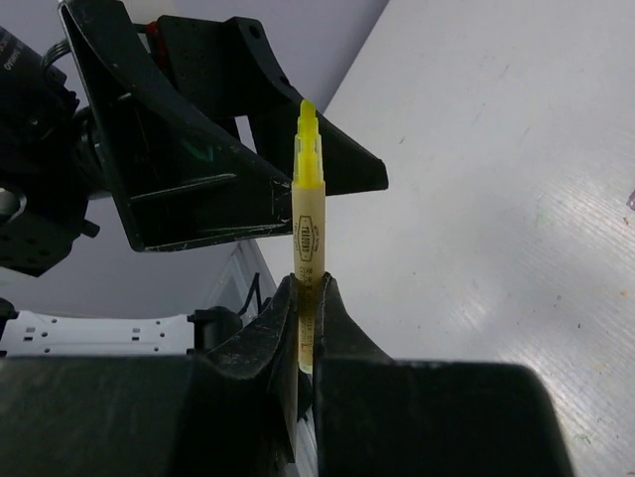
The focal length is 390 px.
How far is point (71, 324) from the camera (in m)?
0.440
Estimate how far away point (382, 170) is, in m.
0.183
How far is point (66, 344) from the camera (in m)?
0.428
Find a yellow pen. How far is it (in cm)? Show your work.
Location: (309, 200)
Opposite edges: (294, 237), (324, 237)
Size in pixels = 324 − 294 = 30 px
Physical size ≈ 1.0 cm
Distance from the camera = focal length × physical size / size in pixels = 390 × 1.0 / 30 = 13.0 cm
